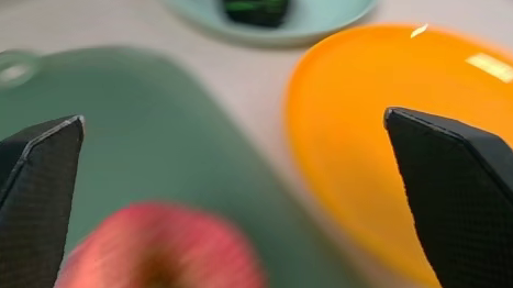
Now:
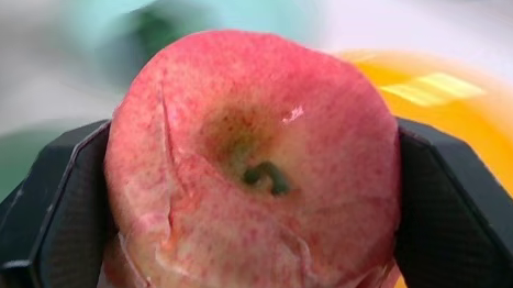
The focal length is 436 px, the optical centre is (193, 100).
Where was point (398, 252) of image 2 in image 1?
on the gripper
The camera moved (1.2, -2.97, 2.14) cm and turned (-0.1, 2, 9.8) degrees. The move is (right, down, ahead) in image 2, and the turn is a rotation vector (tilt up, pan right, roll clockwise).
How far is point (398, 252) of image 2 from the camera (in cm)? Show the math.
In image 1: it moves with the camera, so can't triangulate
Depth by eye ≈ 8.2 cm
